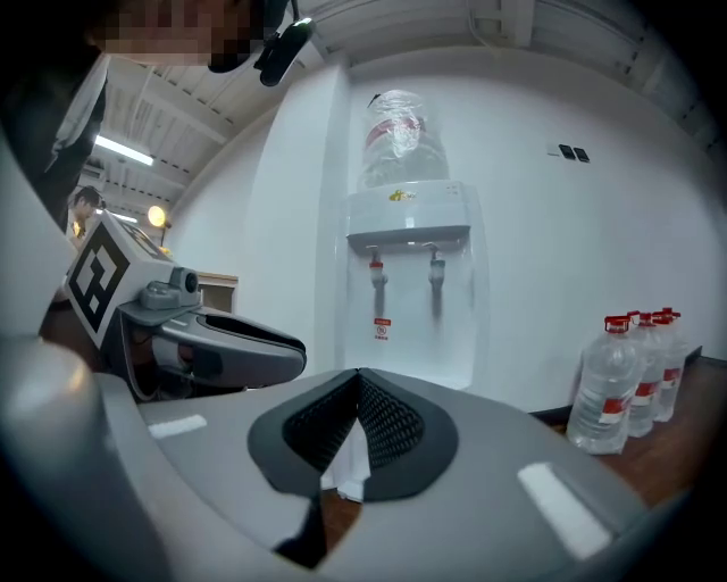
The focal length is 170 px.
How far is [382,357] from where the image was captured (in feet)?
1.069

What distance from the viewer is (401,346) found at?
31.6 centimetres

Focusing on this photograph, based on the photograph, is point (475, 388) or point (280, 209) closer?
point (475, 388)

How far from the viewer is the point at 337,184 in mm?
711

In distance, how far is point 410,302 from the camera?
1.047 feet

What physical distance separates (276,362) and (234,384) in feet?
0.105

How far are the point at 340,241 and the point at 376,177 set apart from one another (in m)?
0.199

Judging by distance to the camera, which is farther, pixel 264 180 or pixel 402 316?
pixel 264 180

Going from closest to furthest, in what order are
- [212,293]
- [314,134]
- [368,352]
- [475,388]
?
[475,388] → [368,352] → [314,134] → [212,293]

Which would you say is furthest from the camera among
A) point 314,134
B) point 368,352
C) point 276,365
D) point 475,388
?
point 314,134

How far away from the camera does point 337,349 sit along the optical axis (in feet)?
1.080

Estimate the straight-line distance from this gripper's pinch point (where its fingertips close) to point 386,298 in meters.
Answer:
0.237

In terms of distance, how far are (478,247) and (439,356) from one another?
0.685 ft

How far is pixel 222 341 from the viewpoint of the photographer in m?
0.085

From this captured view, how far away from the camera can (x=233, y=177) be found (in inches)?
56.62

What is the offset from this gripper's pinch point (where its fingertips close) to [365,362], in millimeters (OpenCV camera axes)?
(13, 102, 228)

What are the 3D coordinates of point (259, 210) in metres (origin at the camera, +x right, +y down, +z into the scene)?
(-0.524, -0.388, 0.759)

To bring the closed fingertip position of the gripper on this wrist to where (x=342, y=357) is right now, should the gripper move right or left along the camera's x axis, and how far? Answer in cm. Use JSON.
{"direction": "left", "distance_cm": 3.2}

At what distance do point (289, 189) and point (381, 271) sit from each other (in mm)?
685

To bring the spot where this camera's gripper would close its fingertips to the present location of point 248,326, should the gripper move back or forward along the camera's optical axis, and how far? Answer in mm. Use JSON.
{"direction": "forward", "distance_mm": 30}

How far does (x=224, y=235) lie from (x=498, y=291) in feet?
6.574

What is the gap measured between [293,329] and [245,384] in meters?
0.555

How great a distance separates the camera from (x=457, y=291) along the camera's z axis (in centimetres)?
28.8

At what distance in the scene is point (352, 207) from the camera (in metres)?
0.342

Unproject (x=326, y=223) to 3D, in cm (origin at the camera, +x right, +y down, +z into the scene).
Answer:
(-14.0, -25.0, 64.6)

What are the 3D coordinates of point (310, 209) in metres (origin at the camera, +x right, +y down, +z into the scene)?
(-0.203, -0.304, 0.630)

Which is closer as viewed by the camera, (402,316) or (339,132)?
(402,316)
